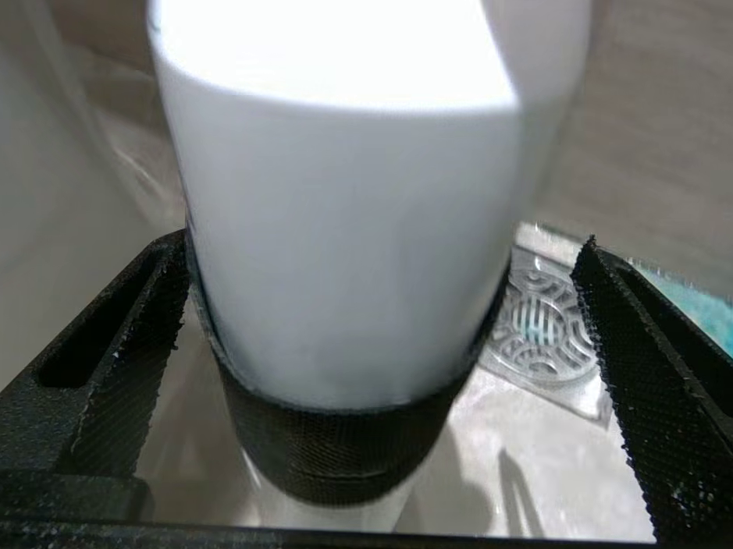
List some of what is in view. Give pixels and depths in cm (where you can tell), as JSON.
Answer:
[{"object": "white container", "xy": [344, 229]}, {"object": "metal floor drain", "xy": [542, 322], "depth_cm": 31.1}]

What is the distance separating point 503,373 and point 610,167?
0.14m

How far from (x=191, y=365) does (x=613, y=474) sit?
0.23 m

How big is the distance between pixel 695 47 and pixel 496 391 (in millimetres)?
198

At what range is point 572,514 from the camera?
0.24 m

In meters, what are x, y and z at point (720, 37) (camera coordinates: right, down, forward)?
(0.166, -0.112, 0.246)

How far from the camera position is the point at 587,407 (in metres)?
0.28

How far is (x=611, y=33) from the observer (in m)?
0.27

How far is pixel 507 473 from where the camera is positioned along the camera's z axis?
0.824 feet

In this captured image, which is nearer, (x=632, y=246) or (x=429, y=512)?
(x=429, y=512)

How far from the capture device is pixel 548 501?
0.804ft

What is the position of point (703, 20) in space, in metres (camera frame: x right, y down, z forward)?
(0.159, -0.120, 0.246)

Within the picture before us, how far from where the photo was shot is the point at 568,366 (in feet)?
0.96

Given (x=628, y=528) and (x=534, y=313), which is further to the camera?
(x=534, y=313)

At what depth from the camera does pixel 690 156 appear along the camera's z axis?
28.9cm

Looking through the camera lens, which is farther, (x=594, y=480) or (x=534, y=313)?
(x=534, y=313)

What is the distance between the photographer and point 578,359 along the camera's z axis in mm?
297

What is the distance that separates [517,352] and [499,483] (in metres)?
0.08
